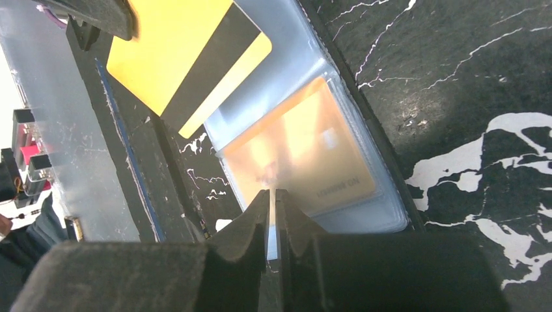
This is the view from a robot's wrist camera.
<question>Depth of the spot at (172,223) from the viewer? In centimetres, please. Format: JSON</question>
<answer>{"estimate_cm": 27.8}</answer>
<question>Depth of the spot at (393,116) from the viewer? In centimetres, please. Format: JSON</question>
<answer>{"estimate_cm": 11.5}</answer>
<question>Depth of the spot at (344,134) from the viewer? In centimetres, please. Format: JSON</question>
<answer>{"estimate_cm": 12.1}</answer>
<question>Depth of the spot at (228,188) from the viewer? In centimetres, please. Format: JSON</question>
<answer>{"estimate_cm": 20.0}</answer>
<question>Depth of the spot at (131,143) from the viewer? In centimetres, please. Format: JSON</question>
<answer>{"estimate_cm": 29.7}</answer>
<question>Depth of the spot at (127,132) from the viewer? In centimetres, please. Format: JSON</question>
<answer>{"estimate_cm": 29.8}</answer>
